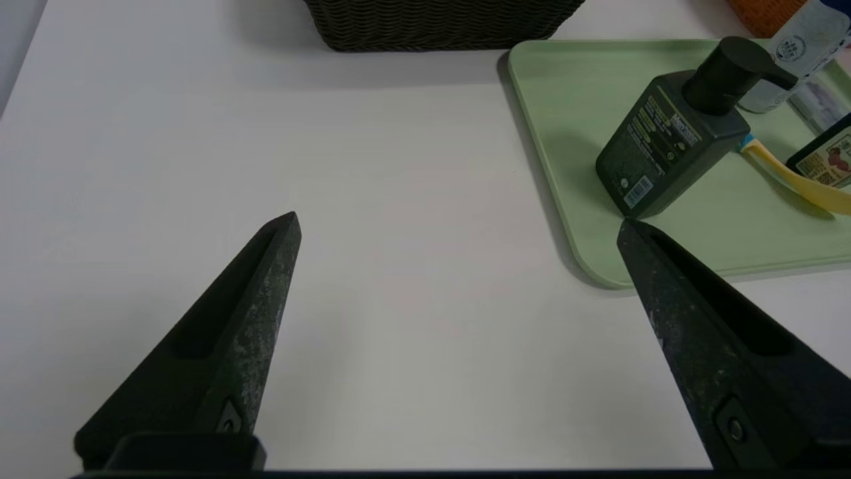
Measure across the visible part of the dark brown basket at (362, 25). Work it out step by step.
Real span ~ 23.2 cm
Edge pixels: (316, 25), (559, 25)
Span in the image = 559 - 316 = 243 px
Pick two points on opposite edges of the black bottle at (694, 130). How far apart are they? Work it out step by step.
Real span ~ 6.6 cm
Edge pixels: (649, 85), (721, 157)
Span in the image = sqrt((721 - 649)**2 + (157 - 85)**2) = 102 px
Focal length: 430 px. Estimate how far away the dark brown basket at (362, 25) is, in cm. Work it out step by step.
Depth = focal length * real span / span in the image = 430 * 23.2 / 243 = 41.1 cm
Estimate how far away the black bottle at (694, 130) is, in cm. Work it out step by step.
Depth = focal length * real span / span in the image = 430 * 6.6 / 102 = 27.8 cm
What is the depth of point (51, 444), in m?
0.23
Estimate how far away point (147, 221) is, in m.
0.30
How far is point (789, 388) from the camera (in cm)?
6.9
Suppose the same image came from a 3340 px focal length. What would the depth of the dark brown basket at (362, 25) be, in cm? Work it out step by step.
Depth = focal length * real span / span in the image = 3340 * 23.2 / 243 = 318.9 cm
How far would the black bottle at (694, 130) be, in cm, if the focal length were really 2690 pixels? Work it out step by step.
Depth = focal length * real span / span in the image = 2690 * 6.6 / 102 = 174.1 cm
